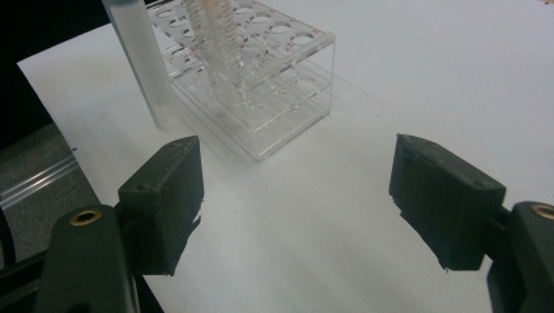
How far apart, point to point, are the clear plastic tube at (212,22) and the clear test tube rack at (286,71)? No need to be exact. 3 inches
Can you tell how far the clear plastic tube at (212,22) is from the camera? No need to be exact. 7 inches
